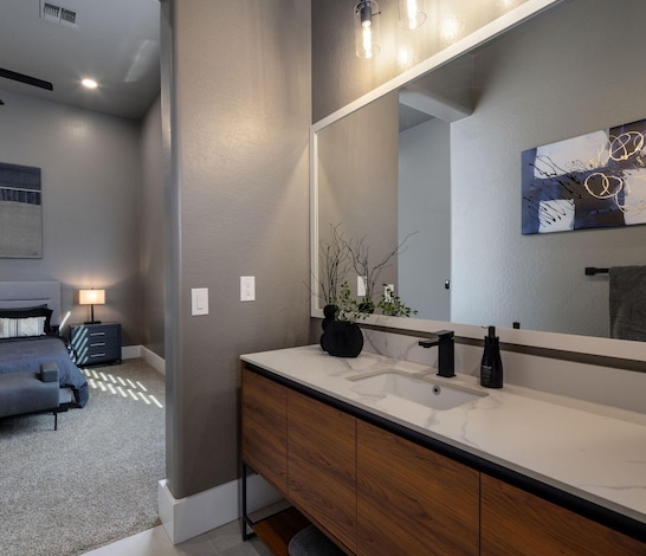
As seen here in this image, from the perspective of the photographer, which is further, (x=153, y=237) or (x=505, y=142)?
(x=153, y=237)

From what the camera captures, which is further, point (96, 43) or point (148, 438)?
point (96, 43)

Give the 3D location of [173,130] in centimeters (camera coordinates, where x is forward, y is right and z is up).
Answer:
(170, -69, 67)

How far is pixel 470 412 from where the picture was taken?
103 cm

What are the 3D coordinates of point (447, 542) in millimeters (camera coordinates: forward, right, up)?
(852, 284, -608)

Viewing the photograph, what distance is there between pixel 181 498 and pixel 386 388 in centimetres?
111

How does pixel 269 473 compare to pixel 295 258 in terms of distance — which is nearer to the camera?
pixel 269 473

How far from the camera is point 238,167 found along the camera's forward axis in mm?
1882

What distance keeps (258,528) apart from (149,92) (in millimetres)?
5038

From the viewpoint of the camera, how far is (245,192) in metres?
1.90

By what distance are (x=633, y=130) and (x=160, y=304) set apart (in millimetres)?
4663

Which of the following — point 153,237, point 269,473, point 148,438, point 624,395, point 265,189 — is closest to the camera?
point 624,395

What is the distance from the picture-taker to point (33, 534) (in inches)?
66.5

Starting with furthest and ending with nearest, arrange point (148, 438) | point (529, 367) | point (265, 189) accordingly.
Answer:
point (148, 438), point (265, 189), point (529, 367)

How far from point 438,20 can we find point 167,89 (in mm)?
1208

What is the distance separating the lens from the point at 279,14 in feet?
6.80

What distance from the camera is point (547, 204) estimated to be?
1232 mm

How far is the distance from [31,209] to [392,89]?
16.3 feet

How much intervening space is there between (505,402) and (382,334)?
0.72 metres

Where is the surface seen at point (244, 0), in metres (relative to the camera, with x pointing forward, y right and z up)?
(1.92, -0.40, 1.39)

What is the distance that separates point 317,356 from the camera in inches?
68.3

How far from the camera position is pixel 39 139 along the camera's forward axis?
4.75 meters

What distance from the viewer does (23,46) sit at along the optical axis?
3.68 metres
